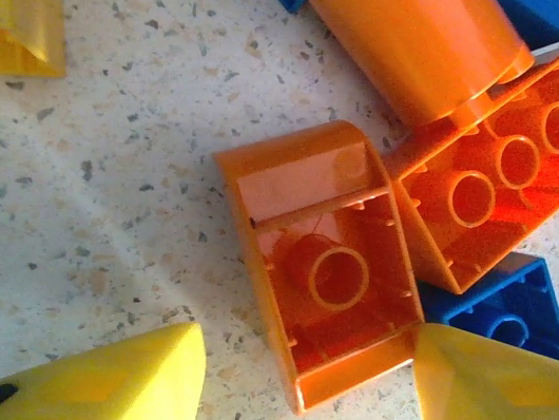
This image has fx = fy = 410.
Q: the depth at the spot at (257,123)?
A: roughly 10.0 cm
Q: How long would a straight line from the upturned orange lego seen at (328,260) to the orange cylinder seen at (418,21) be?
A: roughly 5.3 cm
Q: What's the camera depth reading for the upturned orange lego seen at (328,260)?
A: roughly 9.1 cm
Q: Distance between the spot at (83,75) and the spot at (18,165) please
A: roughly 2.3 cm
